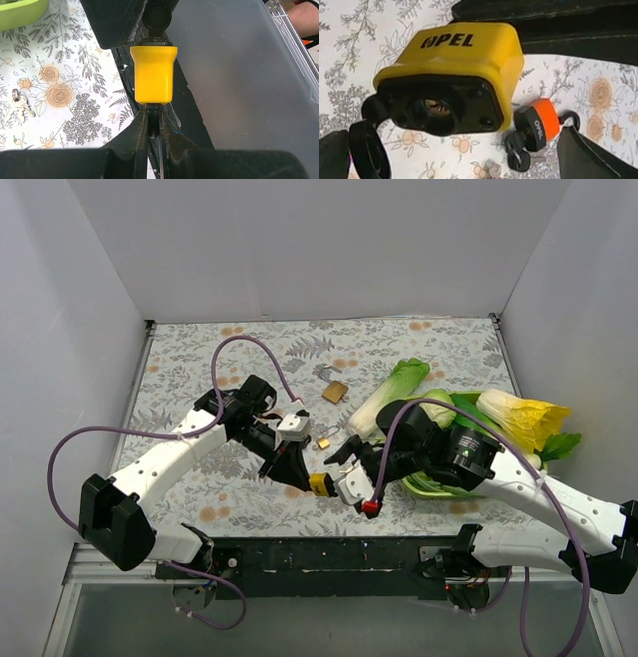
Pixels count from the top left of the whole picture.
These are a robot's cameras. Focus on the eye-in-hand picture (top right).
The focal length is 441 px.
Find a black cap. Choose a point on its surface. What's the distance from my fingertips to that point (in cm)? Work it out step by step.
Where the fingertips would meet: pixel (453, 135), depth ~ 14.9 cm
Black cap: pixel (369, 152), depth ~ 14.0 cm
Forward = object depth - fingertip depth = 14.0 - 14.9 = -0.9 cm
Right of the fingertips ~ -2.6 cm
Down from the fingertips ~ 0.4 cm
Distance = sqrt(forward**2 + right**2 + down**2) = sqrt((-0.9)**2 + (-2.6)**2 + 0.4**2) = 2.8 cm
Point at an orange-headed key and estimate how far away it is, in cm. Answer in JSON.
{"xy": [539, 124], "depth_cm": 44.6}
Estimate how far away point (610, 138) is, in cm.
53.5
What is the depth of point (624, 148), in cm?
54.9
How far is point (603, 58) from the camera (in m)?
0.17
